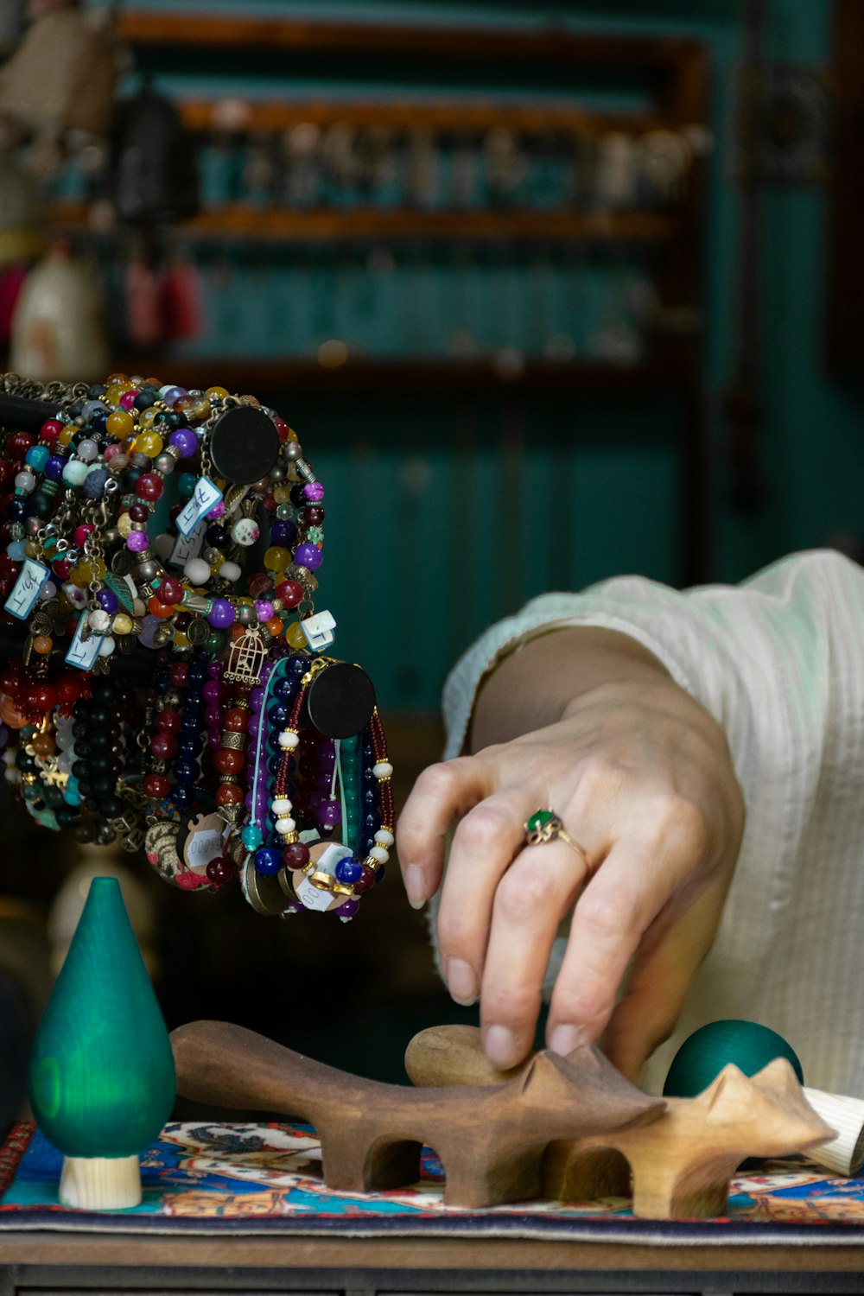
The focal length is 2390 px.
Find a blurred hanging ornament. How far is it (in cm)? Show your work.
Location: (152, 162)
Endpoints: (145, 79), (158, 223)
Size in the image = √((158 − 145)² + (223 − 79)²) = 145 px
Real size ≈ 9.5 cm
Distance from the camera = focal length × real size / size in the image = 2390 × 9.5 / 145 = 156.6 cm
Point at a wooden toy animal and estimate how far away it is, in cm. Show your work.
Location: (412, 1119)
Endpoints: (179, 1083), (653, 1119)
Size in the image = √((653 − 179)² + (1119 − 1083)²) = 475 px
Real size ≈ 15.2 cm
Distance from the camera = focal length × real size / size in the image = 2390 × 15.2 / 475 = 76.5 cm
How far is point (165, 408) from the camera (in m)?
0.785
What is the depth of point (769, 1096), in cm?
74.7
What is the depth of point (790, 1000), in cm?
100.1
